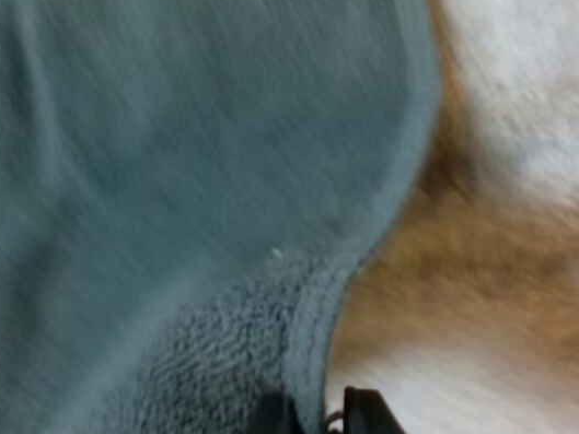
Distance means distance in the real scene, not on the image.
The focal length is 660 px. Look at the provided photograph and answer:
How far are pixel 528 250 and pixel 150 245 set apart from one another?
0.306 feet

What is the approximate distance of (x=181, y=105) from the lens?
166mm

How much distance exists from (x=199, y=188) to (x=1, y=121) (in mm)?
60

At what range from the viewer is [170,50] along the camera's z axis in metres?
0.166

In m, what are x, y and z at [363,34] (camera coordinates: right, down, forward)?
(0.017, -0.042, 0.153)

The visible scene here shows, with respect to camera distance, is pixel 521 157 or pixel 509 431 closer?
pixel 521 157

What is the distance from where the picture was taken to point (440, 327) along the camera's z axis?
0.527 feet

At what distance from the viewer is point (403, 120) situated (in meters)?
0.152

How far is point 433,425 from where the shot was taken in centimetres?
17.3

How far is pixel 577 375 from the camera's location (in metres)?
0.208

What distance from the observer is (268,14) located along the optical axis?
6.21 inches

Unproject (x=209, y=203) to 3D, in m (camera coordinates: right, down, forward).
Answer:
(-0.020, -0.003, 0.167)

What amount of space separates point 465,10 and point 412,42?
64 mm

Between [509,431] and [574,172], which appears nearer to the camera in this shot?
[574,172]

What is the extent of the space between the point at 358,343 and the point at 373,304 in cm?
1.1

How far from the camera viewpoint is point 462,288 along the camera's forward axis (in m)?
0.158

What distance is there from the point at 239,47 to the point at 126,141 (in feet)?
0.126

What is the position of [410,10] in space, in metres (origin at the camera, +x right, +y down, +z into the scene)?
(0.027, -0.047, 0.152)

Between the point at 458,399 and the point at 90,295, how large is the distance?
0.105 metres

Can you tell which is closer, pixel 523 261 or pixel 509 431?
pixel 523 261

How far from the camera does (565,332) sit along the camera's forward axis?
0.201m
